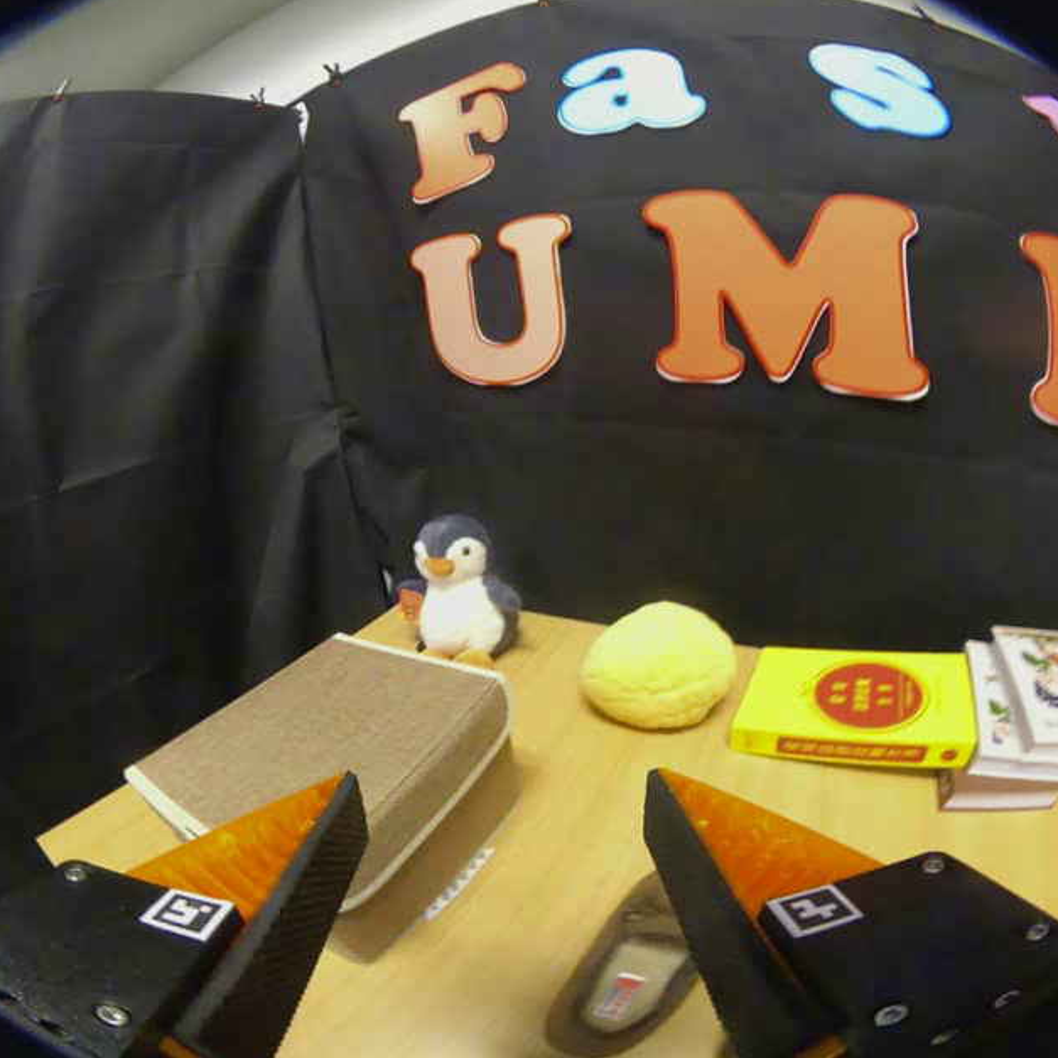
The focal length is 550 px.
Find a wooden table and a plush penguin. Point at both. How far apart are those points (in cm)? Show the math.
Wooden table: pixel (530, 955), depth ≈ 32.5 cm
Plush penguin: pixel (459, 588), depth ≈ 72.1 cm
Offset in the image plane ≈ 32.2 cm
Depth offset = 72.1 − 32.5 = 39.6 cm
Straight-line distance = √(offset in the image plane² + depth offset²) = √(32.2² + 39.6²) = 51.0 cm
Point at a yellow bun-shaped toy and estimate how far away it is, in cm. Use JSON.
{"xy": [660, 663], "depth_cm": 56.4}
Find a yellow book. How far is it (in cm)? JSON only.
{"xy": [856, 709], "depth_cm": 49.4}
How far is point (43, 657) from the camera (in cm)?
65.0
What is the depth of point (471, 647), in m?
0.73
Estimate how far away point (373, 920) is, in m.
0.32
